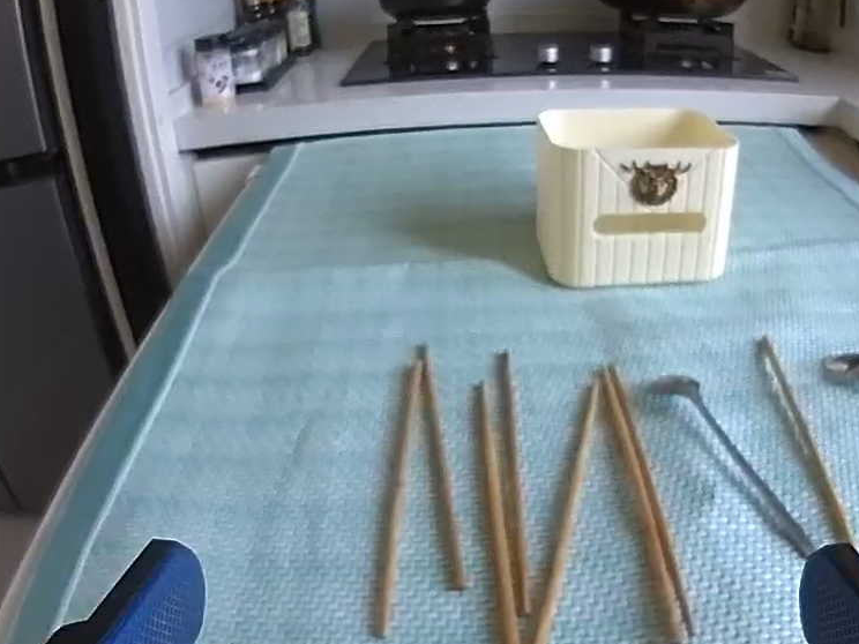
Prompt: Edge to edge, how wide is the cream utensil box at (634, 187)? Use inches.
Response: Just about 6.5in.

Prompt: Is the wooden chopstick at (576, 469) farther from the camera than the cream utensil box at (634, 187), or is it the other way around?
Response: The cream utensil box is more distant.

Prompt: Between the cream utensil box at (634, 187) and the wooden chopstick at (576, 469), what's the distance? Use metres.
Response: Just about 0.252m.

